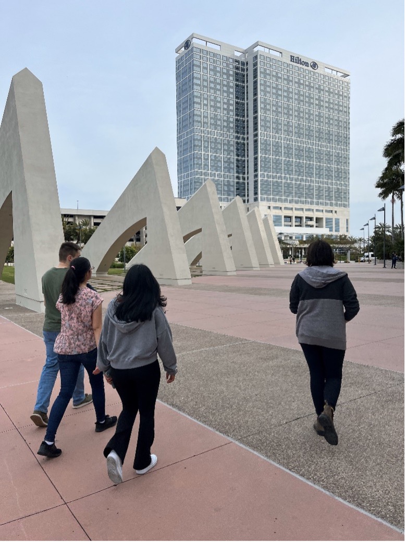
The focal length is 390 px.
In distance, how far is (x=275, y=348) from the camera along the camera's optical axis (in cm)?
676

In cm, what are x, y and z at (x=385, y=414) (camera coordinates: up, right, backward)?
(-144, 184, -388)

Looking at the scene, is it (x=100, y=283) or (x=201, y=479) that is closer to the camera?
(x=201, y=479)

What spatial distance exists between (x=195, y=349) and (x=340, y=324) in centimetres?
377

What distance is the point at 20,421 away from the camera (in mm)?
4008

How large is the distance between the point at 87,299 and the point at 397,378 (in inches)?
160

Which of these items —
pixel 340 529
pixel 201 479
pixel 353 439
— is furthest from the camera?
pixel 353 439

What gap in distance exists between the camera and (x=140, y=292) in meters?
2.76

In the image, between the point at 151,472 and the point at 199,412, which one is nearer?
the point at 151,472

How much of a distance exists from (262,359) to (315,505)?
11.7ft

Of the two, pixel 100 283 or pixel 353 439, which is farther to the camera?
pixel 100 283

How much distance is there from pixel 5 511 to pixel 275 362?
13.5 ft

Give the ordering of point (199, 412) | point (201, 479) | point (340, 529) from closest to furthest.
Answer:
1. point (340, 529)
2. point (201, 479)
3. point (199, 412)

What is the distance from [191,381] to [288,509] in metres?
2.69

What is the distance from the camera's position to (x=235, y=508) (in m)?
2.47

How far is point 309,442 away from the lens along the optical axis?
3.34 metres

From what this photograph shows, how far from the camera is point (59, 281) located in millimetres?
3904

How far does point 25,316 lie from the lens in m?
10.8

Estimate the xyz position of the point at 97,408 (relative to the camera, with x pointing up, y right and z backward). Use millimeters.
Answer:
(-1295, -997, -3633)

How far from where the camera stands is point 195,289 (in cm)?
1859

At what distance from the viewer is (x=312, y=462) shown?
3020mm

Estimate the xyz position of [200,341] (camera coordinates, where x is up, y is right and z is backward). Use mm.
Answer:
(-1351, -50, -7426)

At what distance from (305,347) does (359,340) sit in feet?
14.0
